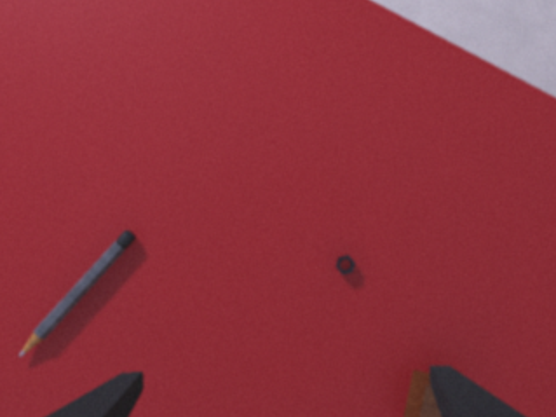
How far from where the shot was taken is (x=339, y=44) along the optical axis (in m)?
0.332

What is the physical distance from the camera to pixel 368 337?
32.7 centimetres

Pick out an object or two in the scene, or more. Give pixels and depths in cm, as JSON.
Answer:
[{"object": "nut", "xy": [349, 267], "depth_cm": 32.8}, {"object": "pencil", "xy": [81, 290], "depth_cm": 32.4}]

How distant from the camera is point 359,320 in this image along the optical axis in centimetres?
32.7

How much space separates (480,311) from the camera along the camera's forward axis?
32.5cm

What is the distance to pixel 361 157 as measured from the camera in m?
0.330
